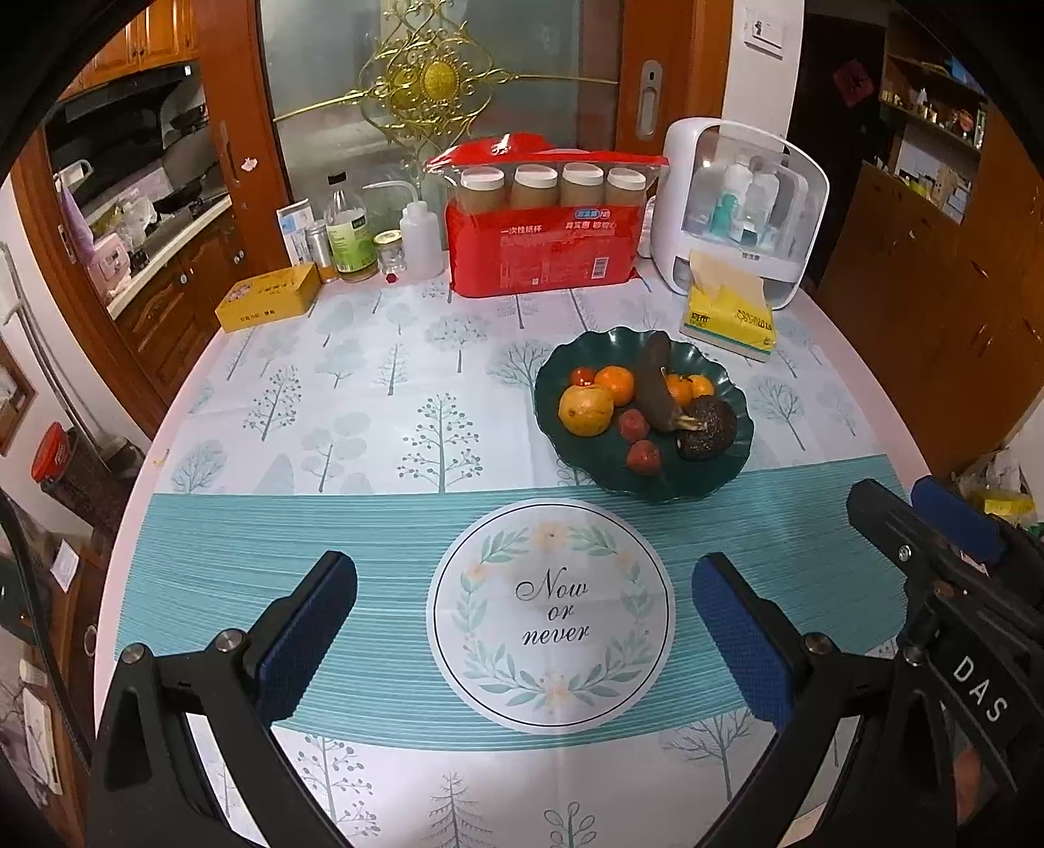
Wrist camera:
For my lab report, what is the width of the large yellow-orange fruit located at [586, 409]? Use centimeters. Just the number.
5.2
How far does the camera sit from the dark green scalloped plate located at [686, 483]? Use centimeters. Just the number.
35.8
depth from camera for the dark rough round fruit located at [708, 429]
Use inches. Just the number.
13.7
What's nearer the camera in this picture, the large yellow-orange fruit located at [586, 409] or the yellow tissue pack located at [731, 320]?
large yellow-orange fruit
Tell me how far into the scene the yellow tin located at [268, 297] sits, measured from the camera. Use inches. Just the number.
20.8
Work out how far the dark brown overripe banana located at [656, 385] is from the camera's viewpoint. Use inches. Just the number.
14.5
